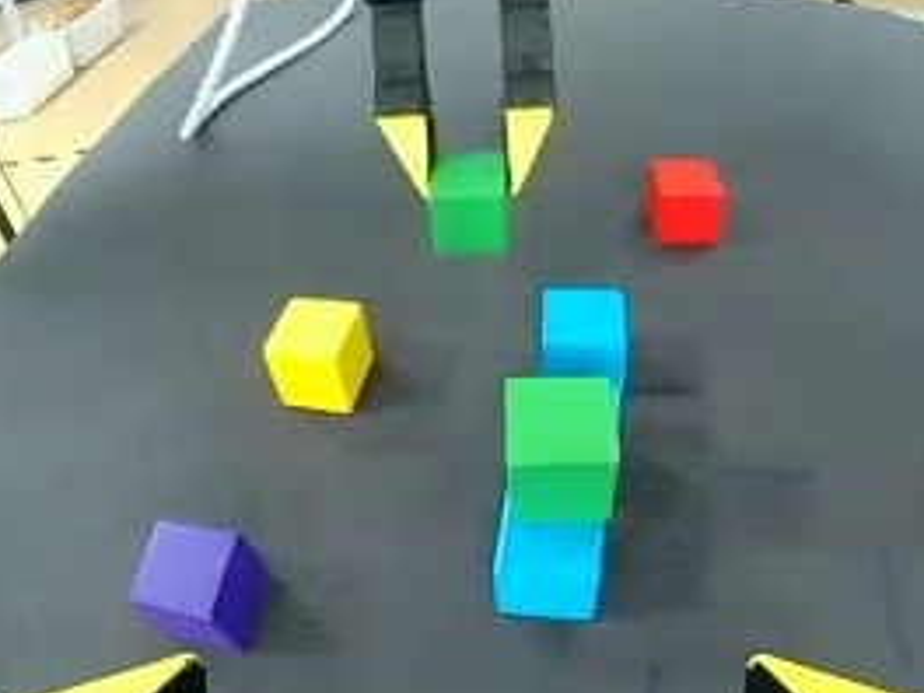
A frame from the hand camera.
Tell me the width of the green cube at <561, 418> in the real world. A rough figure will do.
3 centimetres
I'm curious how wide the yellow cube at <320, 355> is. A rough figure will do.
4 centimetres
